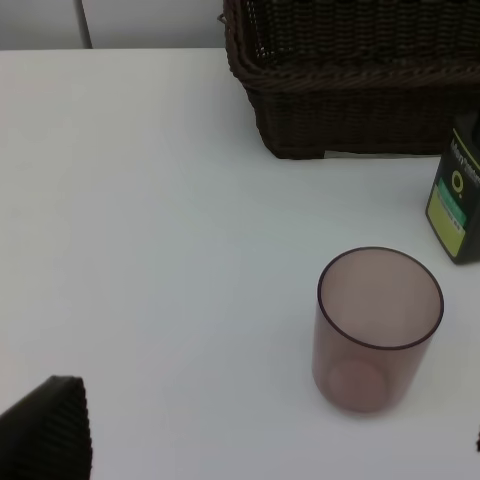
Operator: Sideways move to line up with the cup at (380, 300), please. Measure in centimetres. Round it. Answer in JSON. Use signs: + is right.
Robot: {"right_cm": 7}
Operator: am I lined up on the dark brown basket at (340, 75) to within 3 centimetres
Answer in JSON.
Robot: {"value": false}
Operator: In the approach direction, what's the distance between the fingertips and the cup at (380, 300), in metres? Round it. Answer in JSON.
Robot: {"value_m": 0.23}
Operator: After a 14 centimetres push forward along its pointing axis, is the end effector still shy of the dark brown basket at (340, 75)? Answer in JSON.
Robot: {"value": true}
